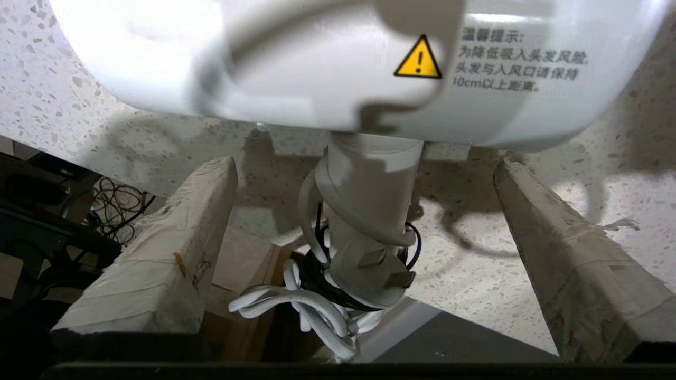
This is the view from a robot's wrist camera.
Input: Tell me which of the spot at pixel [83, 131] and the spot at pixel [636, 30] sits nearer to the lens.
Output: The spot at pixel [636, 30]
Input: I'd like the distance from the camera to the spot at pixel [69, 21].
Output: 0.075 metres
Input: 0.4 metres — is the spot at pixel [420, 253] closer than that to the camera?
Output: Yes
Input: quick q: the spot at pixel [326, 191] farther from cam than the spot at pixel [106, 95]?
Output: No
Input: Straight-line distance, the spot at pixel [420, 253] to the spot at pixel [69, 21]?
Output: 0.183 metres
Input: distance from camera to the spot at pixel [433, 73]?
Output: 0.073 metres
